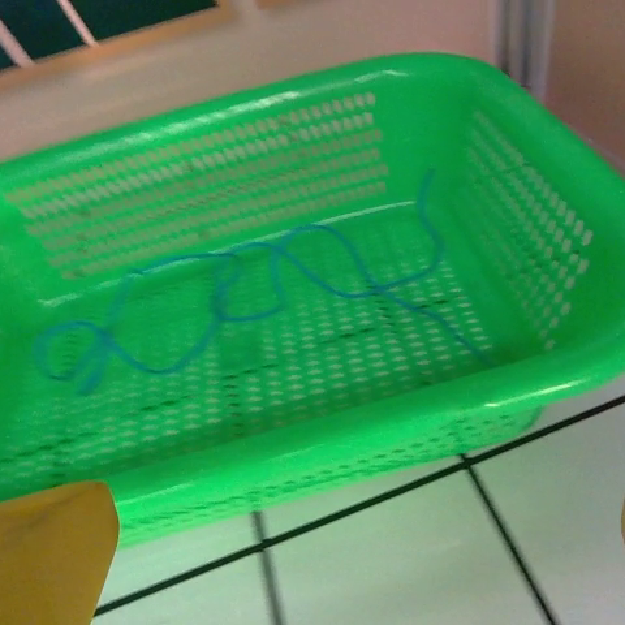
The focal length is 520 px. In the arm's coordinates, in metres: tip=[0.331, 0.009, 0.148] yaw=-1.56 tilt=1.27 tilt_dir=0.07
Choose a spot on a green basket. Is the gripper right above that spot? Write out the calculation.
Green basket: pixel (589, 378)
Where the gripper would land: below the picture
Gap right in the picture ≈ 0.060 m
Gap up in the picture ≈ 0.051 m
Picture right, in the arm's axes = (cos(yaw), sin(yaw)) = (cos(-1.56), sin(-1.56)) = (0.011, -1.000)
Picture up, in the arm's axes = (-sin(yaw), cos(yaw)) = (1.000, 0.011)
Move = gap right · picture right + gap up · picture up = 0.060 · (0.011, -1.000) + 0.051 · (1.000, 0.011) = (0.052, -0.059) m
New position = tip + move = (0.331, 0.009) + (0.052, -0.059) = (0.383, -0.050) m
Distance to move = √(0.052² + (-0.059)²) = 0.079 m
Lined up (within 0.02 m)? 0.079 ≥ 0.02, so no
